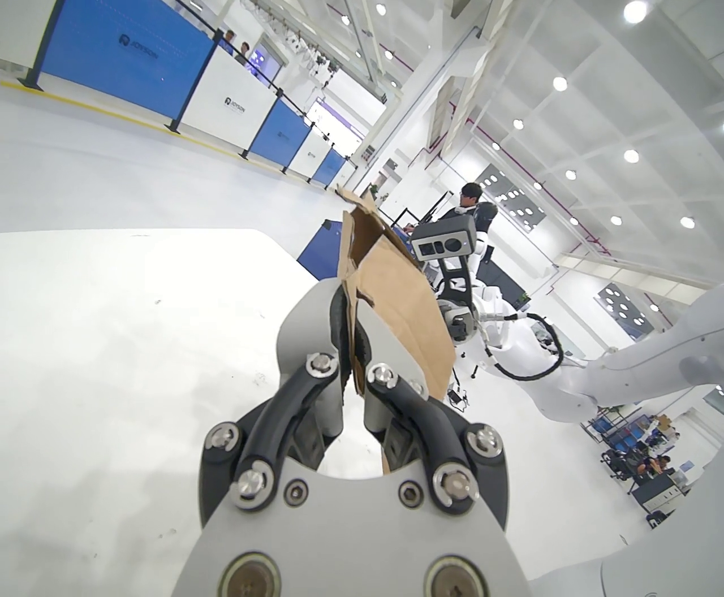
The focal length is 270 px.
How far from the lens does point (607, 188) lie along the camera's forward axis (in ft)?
16.932

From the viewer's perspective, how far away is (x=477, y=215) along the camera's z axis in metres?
2.139

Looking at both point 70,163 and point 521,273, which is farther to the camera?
point 521,273

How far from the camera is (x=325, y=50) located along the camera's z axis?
216.08 inches

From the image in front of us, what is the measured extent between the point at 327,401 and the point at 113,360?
0.285 meters

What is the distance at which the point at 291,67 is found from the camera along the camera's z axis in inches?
212.20

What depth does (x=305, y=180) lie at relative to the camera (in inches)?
228.68

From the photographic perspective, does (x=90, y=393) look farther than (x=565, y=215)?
No

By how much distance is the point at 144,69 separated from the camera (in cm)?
224.9

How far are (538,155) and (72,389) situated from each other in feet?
26.873

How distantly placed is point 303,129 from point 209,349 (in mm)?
5336

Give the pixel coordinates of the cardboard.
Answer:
[396,294]

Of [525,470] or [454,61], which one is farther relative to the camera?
[454,61]

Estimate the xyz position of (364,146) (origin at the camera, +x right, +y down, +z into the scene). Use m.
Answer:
(0.276, -3.562, 5.981)

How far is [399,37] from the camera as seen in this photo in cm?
556.8

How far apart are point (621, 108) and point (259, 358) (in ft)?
20.480

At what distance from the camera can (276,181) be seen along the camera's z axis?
14.224 ft

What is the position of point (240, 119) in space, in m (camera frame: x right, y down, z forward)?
(-1.486, -2.490, 3.498)
